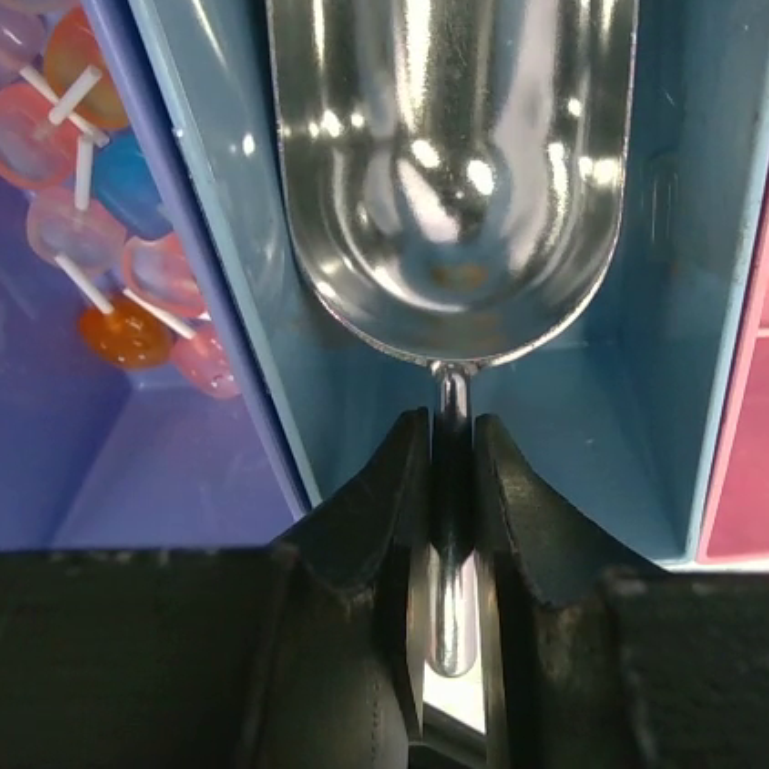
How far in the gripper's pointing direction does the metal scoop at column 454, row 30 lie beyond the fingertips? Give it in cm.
2
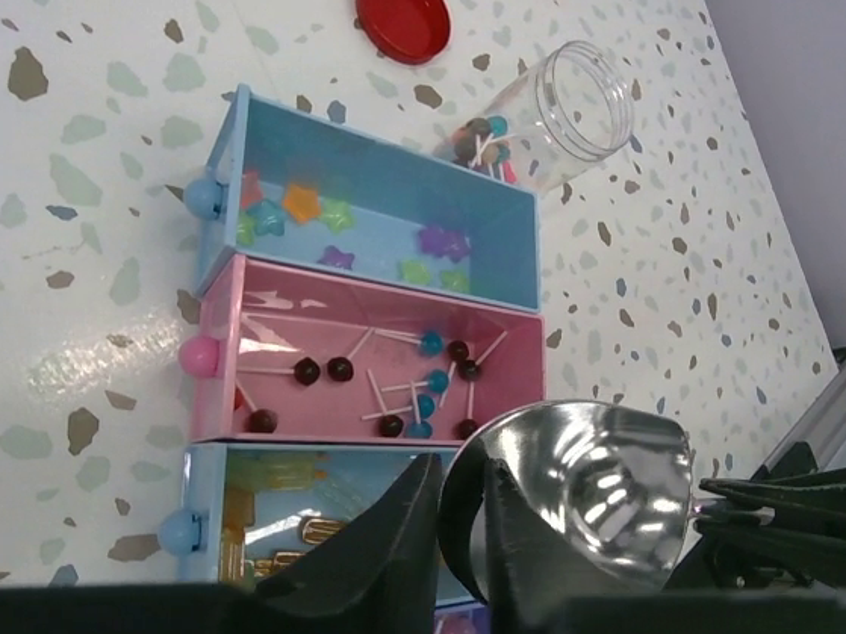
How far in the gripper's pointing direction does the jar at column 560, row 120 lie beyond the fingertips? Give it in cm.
22
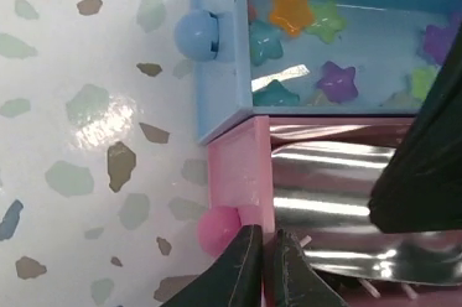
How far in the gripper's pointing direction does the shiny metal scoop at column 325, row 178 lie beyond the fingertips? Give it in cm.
4
